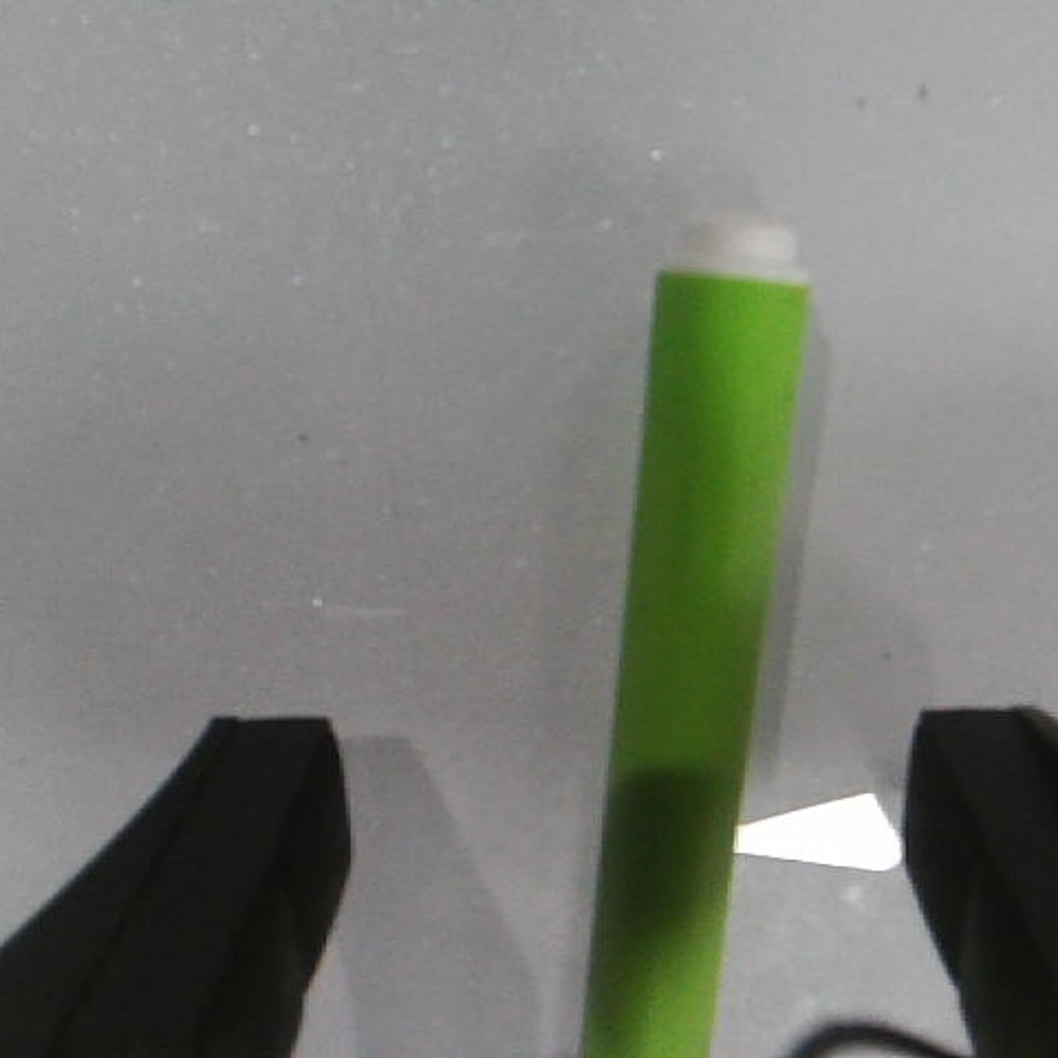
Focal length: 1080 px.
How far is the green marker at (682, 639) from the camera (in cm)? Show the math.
Real size: about 1.4 cm
Edges: (625, 633), (759, 647)
Size in the image = sqrt((759 - 625)^2 + (647 - 633)^2) = 135 px
Distance = focal length * real size / size in the image = 1080 * 1.4 / 135 = 11.2 cm
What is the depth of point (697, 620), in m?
0.11
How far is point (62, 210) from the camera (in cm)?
11.9
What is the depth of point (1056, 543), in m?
0.12
